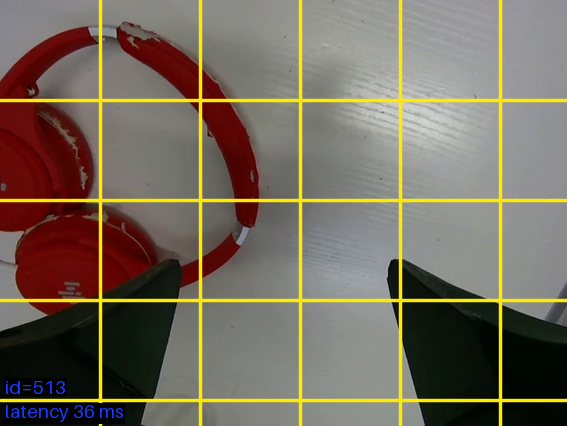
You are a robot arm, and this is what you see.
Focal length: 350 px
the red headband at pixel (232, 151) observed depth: 21.2 centimeters.
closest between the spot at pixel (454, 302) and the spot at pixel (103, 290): The spot at pixel (454, 302).
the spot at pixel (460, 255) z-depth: 24.9 centimeters.
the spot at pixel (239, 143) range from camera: 20.9 centimeters.
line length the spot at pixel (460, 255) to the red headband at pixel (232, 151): 17.5 centimeters.
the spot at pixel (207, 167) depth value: 24.4 centimeters.
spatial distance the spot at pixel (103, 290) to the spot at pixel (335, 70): 20.3 centimeters.
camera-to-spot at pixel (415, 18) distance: 20.5 centimeters.
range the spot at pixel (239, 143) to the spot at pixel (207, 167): 4.6 centimeters.
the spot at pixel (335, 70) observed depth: 21.8 centimeters.
